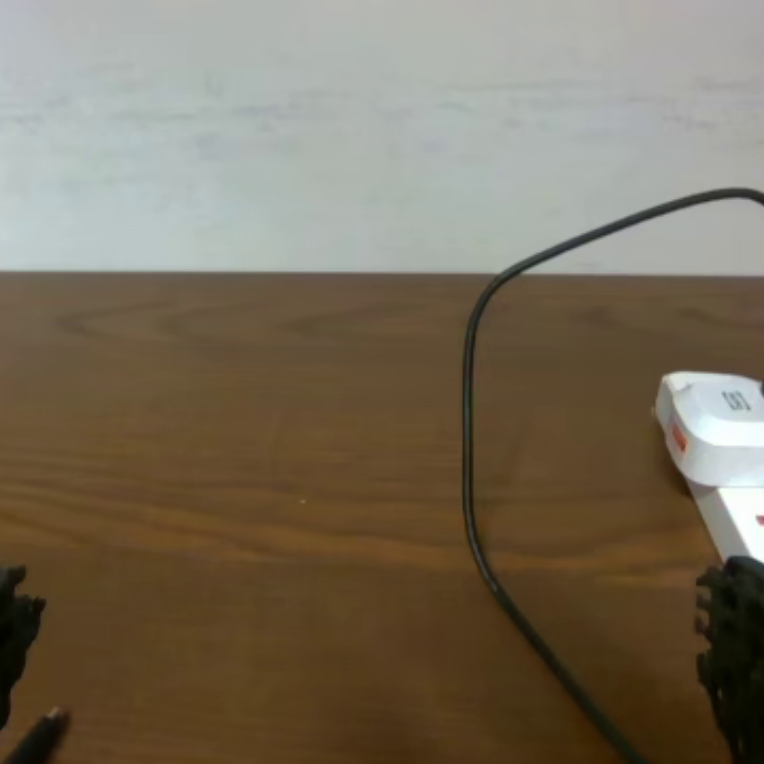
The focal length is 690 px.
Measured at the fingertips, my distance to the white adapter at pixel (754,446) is 28.0 cm.
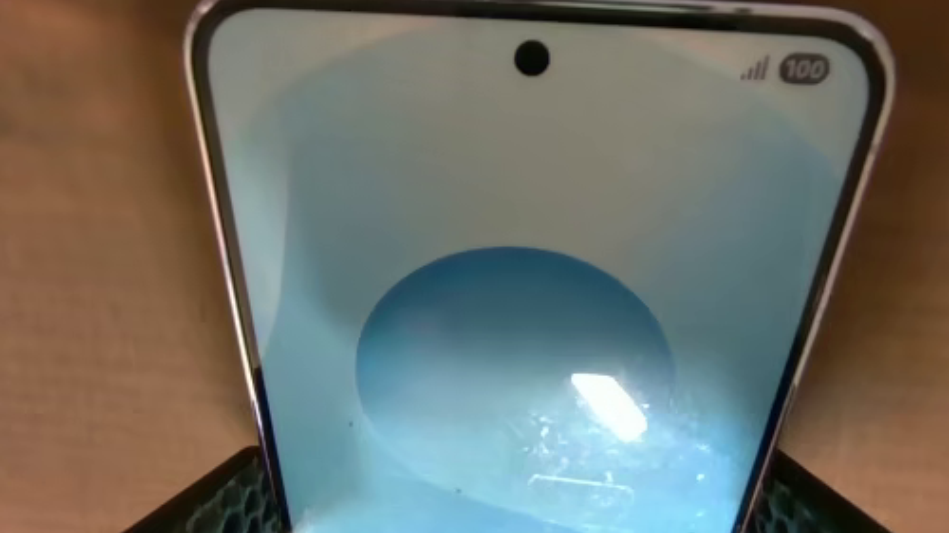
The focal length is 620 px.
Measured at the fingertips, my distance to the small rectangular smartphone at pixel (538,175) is 5.2 cm.
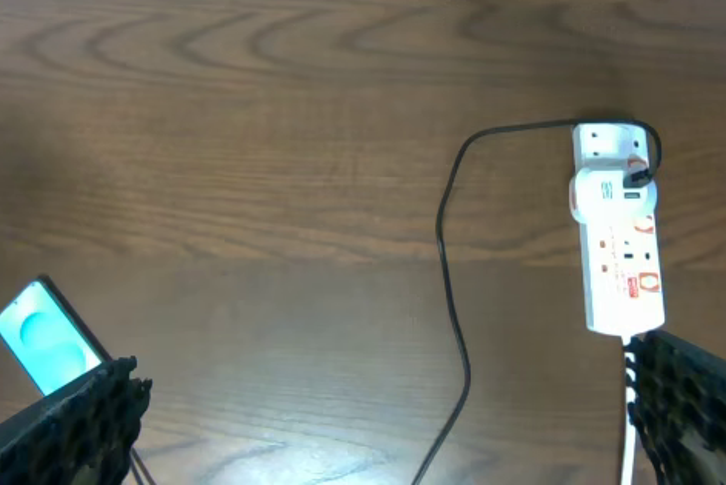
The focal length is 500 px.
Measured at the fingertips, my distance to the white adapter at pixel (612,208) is 40.8 cm.
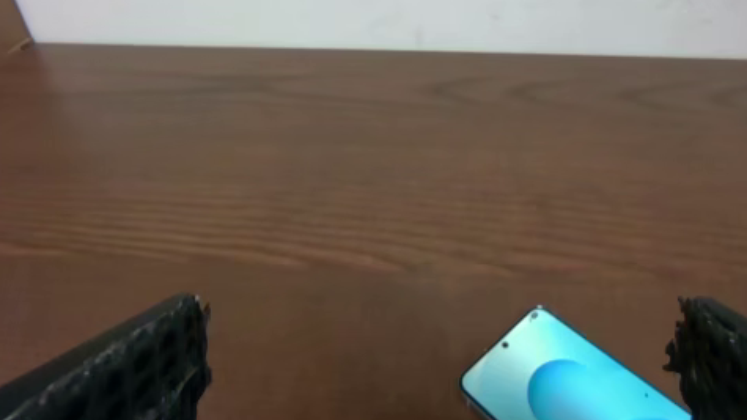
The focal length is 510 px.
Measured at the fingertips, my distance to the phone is 18.3 cm.
